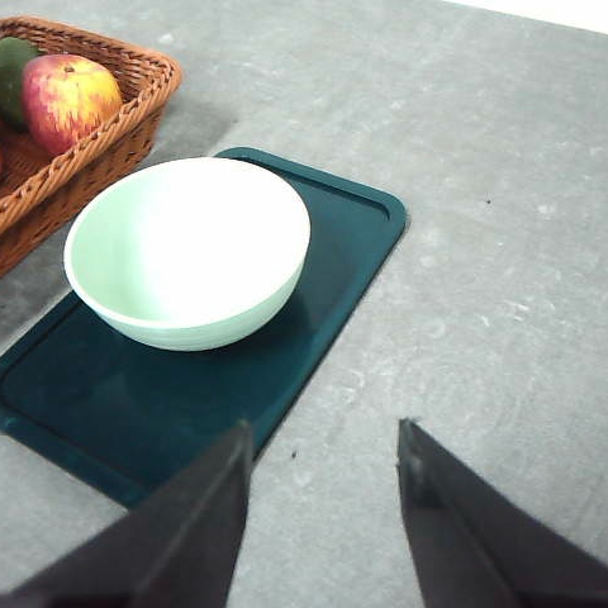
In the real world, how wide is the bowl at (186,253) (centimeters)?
12.9
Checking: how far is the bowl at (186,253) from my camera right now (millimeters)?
366
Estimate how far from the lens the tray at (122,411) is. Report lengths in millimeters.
315
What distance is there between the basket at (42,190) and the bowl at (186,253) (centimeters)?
9.4
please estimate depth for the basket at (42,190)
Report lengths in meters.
0.353
